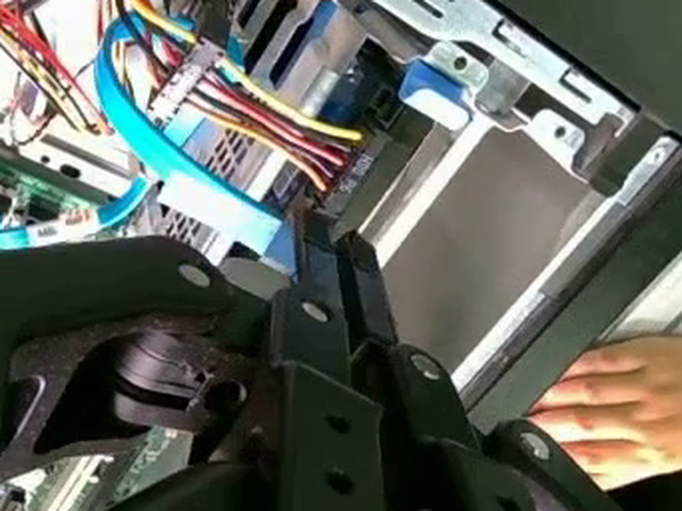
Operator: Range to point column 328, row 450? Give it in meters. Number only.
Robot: 0.086
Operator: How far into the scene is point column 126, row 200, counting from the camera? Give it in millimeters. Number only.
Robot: 288
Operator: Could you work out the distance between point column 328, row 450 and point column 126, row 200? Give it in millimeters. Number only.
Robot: 220
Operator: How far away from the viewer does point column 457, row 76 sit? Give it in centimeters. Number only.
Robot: 19.3
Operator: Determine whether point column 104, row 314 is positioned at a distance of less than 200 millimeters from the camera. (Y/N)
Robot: Y
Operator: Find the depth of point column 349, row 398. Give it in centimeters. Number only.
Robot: 9.9
